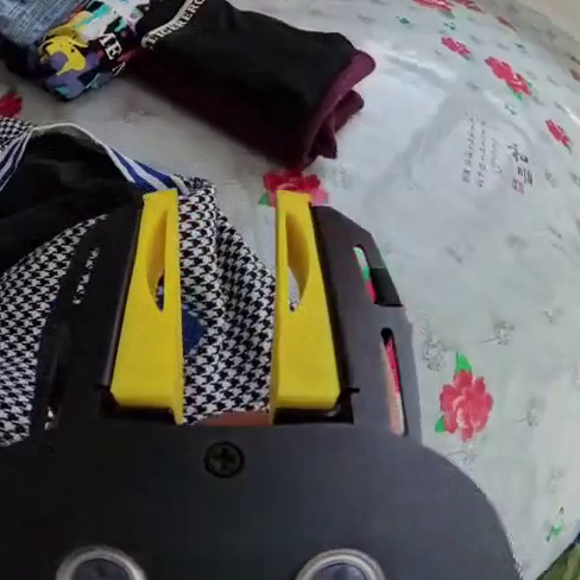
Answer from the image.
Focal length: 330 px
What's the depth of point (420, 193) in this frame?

50.8 centimetres

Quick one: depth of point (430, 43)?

71.4 centimetres

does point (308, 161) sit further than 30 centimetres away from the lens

yes

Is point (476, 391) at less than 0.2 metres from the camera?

no

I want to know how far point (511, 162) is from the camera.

59.6 centimetres

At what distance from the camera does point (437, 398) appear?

40.6 centimetres

